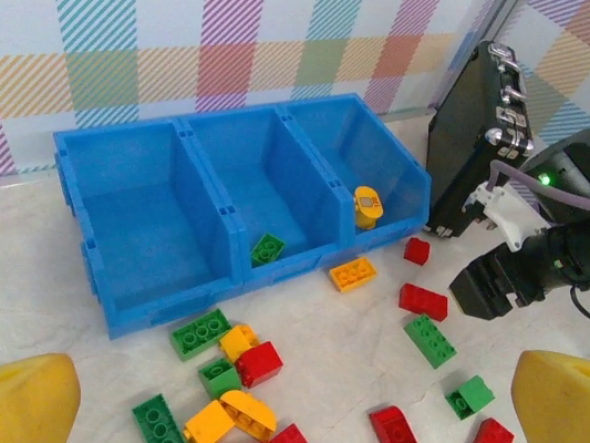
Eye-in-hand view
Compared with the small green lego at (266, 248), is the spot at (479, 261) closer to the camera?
Yes.
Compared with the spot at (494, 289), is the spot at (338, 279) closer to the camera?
No.
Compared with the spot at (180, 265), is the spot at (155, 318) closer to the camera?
Yes.
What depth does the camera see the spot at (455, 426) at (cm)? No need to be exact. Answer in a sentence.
The spot at (455, 426) lies at roughly 52 cm from the camera.
